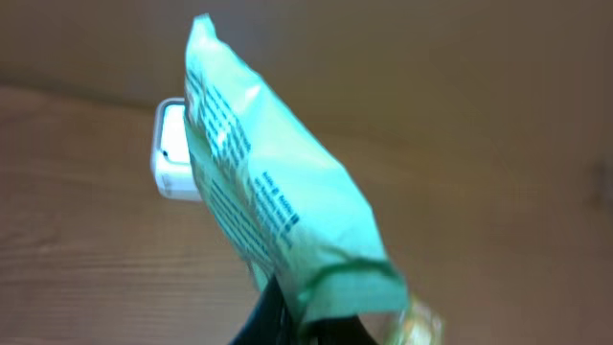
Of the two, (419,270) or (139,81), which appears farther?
(139,81)

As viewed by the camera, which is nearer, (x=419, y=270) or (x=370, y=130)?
(x=419, y=270)

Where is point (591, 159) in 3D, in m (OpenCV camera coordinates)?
(0.565, -0.022, 0.604)

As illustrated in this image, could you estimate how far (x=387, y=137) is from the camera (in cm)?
58.9

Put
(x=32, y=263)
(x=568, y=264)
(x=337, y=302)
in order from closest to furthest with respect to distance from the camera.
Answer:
(x=337, y=302) → (x=32, y=263) → (x=568, y=264)

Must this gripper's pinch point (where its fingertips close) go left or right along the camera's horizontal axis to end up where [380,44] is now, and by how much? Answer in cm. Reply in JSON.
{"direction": "right", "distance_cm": 11.0}

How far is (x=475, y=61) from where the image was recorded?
0.451 metres

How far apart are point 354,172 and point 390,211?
3.45 inches

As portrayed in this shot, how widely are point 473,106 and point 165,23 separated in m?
0.502

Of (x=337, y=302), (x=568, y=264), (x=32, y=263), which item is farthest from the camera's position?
(x=568, y=264)

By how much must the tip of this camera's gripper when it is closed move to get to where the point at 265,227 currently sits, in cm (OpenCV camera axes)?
(-1.0, -2.0, -1.1)

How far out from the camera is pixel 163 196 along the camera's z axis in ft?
1.561

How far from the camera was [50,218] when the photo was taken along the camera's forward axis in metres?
0.440

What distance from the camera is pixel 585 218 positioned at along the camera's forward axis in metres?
0.534

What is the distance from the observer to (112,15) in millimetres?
435

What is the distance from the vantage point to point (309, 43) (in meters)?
0.448

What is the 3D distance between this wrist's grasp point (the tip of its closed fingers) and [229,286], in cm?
35.6

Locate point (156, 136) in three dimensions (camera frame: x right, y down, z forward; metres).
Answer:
(-0.212, -0.049, 0.446)

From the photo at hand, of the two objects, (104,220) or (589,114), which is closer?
(104,220)

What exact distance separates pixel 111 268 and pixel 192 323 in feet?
0.443

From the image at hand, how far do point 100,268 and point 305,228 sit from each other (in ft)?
1.462

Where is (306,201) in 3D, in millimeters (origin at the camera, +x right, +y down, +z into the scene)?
(1, 8, 81)

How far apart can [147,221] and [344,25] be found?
39.4 cm

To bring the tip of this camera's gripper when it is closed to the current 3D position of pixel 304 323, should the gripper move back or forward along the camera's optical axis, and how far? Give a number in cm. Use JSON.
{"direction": "back", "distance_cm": 2.2}

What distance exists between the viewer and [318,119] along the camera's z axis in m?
0.577

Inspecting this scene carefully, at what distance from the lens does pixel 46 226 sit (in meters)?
0.433

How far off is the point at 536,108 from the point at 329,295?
23.55 inches
